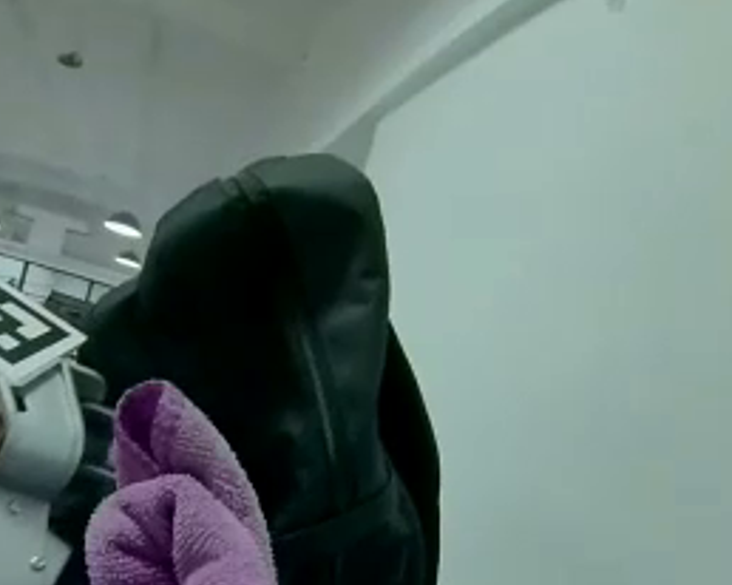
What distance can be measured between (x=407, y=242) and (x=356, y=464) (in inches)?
42.25

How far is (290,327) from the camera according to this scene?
0.225 m

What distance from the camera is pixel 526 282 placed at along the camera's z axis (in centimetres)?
81.2

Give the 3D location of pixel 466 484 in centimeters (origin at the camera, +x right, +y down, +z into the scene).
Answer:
(19.0, 32.1, 71.8)

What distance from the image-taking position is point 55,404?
0.132m

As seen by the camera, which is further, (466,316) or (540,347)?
(466,316)

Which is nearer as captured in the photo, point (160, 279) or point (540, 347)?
point (160, 279)

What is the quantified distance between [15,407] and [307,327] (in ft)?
0.478

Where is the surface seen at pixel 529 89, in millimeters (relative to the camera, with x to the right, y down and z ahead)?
(381, -466, 1015)

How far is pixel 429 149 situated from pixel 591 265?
2.491 feet

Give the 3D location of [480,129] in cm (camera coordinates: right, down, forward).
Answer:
(29.4, -40.9, 113.4)

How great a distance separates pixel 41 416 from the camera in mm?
122

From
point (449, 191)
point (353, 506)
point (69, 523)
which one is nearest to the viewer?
point (69, 523)

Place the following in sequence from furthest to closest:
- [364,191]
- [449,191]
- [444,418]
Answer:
[449,191] → [444,418] → [364,191]

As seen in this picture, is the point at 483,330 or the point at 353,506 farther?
the point at 483,330

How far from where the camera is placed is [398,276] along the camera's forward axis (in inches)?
48.02

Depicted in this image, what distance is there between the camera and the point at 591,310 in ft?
2.206

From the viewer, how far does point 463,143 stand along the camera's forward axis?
118.2cm

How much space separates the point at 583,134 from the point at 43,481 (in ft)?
3.114

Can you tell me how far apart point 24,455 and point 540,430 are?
0.689m

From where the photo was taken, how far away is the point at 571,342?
0.679 meters

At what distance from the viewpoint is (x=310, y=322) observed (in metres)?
0.226

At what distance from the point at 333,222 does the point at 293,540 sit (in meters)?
0.171
